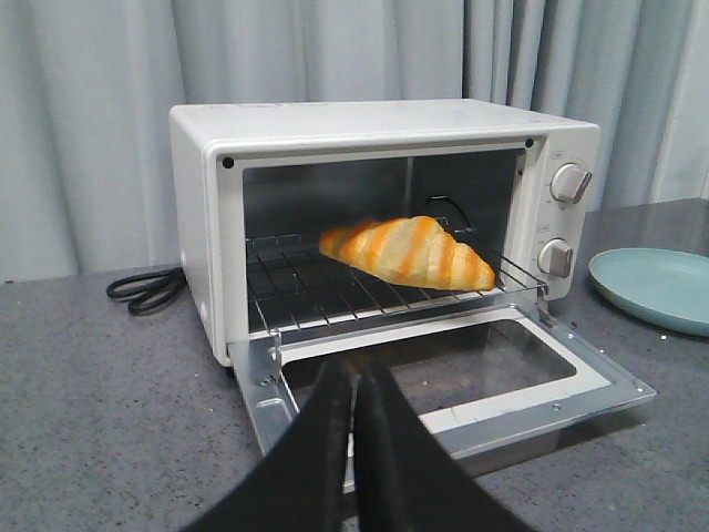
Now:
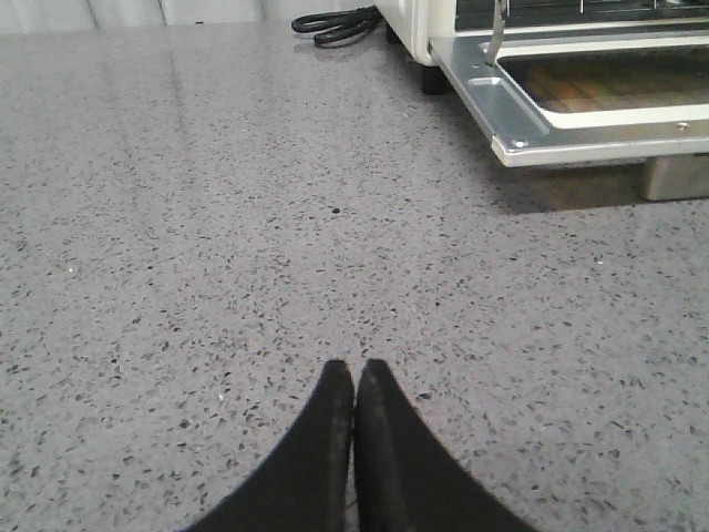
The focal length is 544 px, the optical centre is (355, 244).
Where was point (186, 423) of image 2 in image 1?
out of view
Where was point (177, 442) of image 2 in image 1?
out of view
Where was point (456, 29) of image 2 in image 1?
[250, 330]
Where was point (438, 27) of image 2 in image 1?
[233, 336]
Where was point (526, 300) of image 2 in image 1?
out of view
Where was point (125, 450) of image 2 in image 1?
out of view
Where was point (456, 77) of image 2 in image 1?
[247, 399]
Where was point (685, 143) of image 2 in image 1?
hidden
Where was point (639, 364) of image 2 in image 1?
out of view
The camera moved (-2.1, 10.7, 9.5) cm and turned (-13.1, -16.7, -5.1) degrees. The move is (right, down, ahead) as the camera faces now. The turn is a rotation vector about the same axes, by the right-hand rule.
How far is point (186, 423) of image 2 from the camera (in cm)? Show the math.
Same point in image 1: out of view, so can't triangulate
Estimated depth ~ 16.6 cm
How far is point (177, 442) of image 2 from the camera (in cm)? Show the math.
Same point in image 1: out of view, so can't triangulate
Estimated depth ~ 16.1 cm
